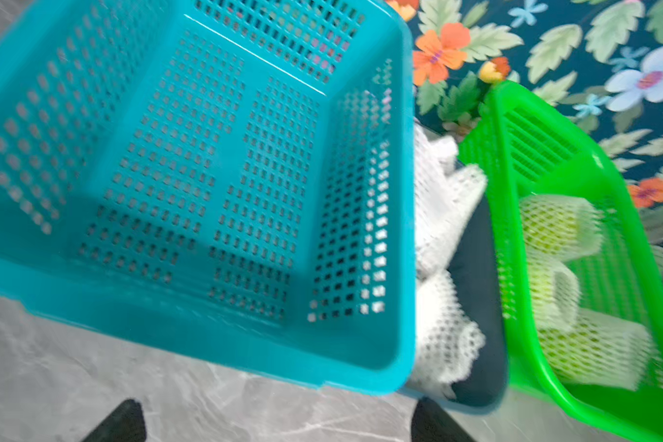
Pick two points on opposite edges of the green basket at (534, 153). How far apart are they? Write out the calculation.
Real size ≈ 36.2 cm
Opposite edges: (511, 82), (619, 434)
Size in the image = √((619 − 511)² + (434 − 82)²) = 368 px
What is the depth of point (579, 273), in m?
0.448
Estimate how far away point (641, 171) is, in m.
0.523
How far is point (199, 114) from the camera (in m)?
0.315
